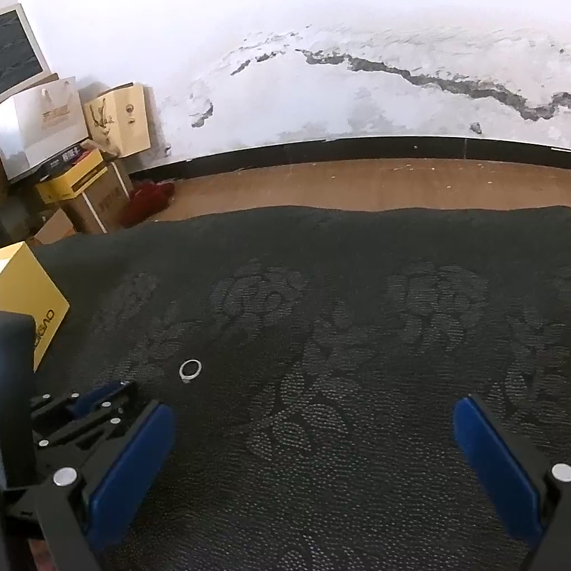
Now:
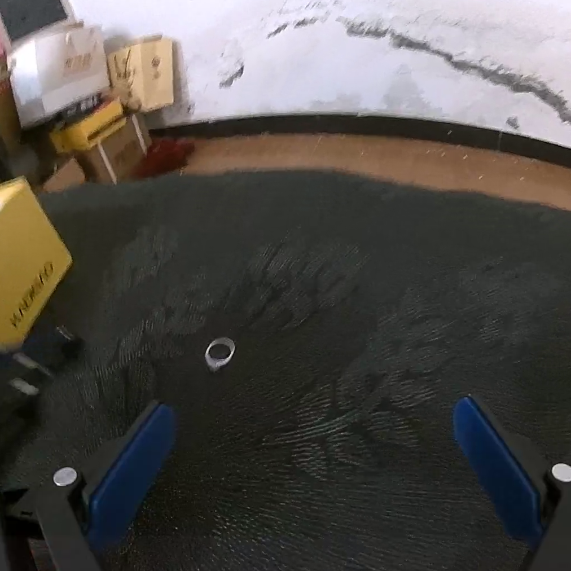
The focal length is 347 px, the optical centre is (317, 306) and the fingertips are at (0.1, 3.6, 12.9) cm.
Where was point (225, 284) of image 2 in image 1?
[193, 314]
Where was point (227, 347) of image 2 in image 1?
[196, 365]
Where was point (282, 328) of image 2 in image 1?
[238, 345]
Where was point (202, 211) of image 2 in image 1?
[174, 255]
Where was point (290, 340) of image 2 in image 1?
[244, 354]
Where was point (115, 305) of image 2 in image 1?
[106, 341]
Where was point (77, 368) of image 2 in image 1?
[77, 395]
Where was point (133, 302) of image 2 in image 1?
[121, 337]
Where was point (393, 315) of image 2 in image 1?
[336, 327]
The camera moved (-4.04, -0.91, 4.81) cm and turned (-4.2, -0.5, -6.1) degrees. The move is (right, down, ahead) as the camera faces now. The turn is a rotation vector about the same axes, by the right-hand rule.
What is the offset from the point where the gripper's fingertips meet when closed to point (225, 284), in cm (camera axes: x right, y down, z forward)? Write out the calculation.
In image 1: (193, 314)
Lens distortion: too large to triangulate
Depth by eye ≈ 25.8 cm
Right of the camera ≈ -7.0 cm
Down from the camera ≈ -1.7 cm
Offset = (right, down, depth) - fingertips = (-7.0, -1.7, 25.8) - (0.1, 3.6, 12.9) = (-7.1, -5.3, 12.9) cm
Between the fingers? no
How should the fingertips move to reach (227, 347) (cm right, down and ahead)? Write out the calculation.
In image 1: (196, 365)
Lens distortion: too large to triangulate
Depth by eye ≈ 22.2 cm
Right of the camera ≈ -5.9 cm
Down from the camera ≈ 2.7 cm
Offset = (right, down, depth) - fingertips = (-5.9, 2.7, 22.2) - (0.1, 3.6, 12.9) = (-6.0, -0.9, 9.3) cm
Between the fingers? no
